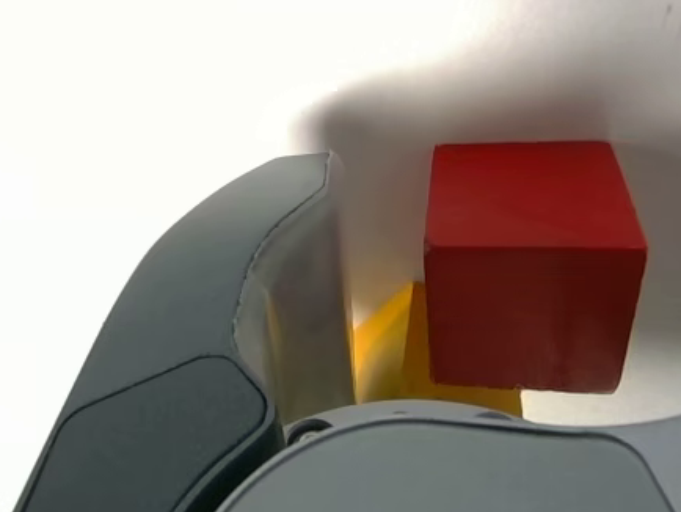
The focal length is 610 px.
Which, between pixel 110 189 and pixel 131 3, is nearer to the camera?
pixel 131 3

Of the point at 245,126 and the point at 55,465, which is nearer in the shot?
the point at 55,465

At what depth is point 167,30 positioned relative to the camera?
13.8cm

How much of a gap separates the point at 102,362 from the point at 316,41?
0.283 feet

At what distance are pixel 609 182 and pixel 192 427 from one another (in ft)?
0.317

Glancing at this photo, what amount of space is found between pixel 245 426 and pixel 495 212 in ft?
0.237

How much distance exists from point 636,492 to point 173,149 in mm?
135

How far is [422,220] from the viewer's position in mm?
161

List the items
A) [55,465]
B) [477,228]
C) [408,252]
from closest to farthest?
[55,465] → [477,228] → [408,252]

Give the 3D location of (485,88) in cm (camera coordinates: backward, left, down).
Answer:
(-13.5, -3.2, -3.7)

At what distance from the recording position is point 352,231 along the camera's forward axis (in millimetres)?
167

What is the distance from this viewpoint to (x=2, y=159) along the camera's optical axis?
6.72 inches

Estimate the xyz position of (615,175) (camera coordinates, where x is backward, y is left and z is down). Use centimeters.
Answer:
(-12.7, -5.7, -1.7)

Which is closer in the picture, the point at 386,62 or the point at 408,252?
the point at 386,62

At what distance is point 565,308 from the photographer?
0.118 metres

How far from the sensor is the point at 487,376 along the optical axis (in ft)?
0.429

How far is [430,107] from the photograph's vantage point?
0.459ft

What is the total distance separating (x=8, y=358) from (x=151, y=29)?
155mm

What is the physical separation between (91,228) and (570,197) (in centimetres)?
13.4

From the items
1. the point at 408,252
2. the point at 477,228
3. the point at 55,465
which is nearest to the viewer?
the point at 55,465

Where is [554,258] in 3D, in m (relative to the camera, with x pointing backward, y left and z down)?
(-0.113, -0.039, 0.000)

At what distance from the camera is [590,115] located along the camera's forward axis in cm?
13.5

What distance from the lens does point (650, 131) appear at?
0.135 meters
